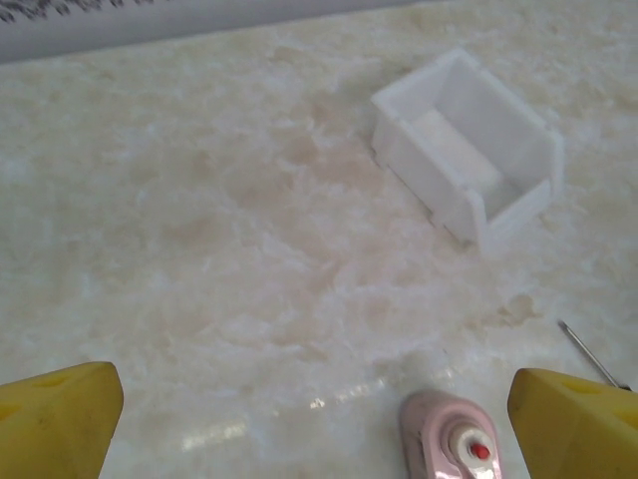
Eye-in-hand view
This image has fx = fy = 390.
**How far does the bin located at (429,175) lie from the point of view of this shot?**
It's 37.5 centimeters away.

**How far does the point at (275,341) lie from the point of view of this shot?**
It's 36.2 centimeters away.

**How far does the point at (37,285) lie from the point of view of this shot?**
It's 37.1 centimeters away.

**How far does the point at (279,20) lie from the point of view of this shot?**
It's 52.5 centimeters away.

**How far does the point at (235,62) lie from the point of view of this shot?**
It's 48.5 centimeters away.

